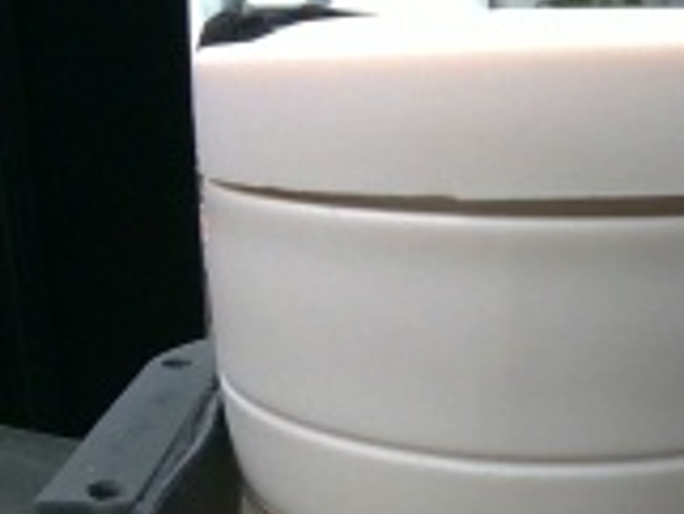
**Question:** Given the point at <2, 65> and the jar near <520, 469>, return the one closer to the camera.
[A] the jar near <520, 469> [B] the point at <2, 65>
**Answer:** [A] the jar near <520, 469>

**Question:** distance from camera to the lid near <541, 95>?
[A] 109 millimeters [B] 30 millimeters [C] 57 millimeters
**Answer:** [C] 57 millimeters

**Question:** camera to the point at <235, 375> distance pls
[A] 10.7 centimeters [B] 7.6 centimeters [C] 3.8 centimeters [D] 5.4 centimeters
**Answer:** [B] 7.6 centimeters

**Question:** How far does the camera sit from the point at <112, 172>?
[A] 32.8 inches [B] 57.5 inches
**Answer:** [B] 57.5 inches

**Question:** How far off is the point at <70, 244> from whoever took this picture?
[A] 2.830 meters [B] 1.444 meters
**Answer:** [B] 1.444 meters

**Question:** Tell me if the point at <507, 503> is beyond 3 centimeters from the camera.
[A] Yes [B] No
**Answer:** [A] Yes

